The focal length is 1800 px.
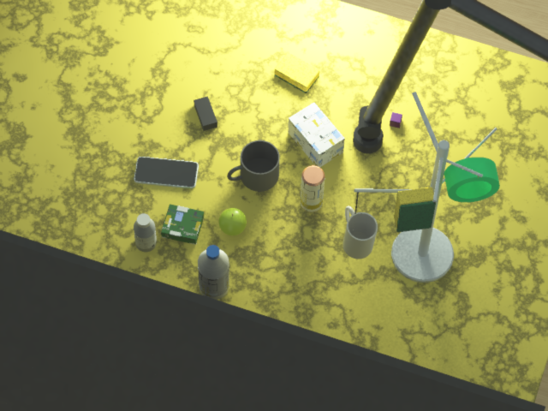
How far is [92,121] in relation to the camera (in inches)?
170.56

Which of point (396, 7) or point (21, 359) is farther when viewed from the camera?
point (396, 7)

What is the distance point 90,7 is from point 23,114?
344mm

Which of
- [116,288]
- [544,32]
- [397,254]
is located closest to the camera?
[116,288]

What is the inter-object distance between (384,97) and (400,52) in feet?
0.582

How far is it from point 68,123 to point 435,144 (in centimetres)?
100.3

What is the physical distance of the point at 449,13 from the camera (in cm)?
549.0

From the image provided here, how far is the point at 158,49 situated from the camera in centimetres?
443.3

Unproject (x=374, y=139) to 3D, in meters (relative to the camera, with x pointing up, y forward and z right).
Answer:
(0.155, 4.280, 0.239)

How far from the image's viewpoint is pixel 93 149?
14.093 ft

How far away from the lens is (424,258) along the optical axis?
415.7 cm

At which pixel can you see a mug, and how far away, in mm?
(359,234), 4037 mm

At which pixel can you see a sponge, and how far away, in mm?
[296,72], 4372 mm

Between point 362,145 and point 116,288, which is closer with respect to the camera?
point 116,288

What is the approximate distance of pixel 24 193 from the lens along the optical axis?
13.896 feet

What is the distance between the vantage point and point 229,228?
4.148 metres

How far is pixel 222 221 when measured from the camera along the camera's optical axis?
4155mm

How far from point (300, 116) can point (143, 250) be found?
0.493m

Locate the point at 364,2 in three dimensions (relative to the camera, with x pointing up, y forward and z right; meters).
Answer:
(0.620, 5.504, 0.276)
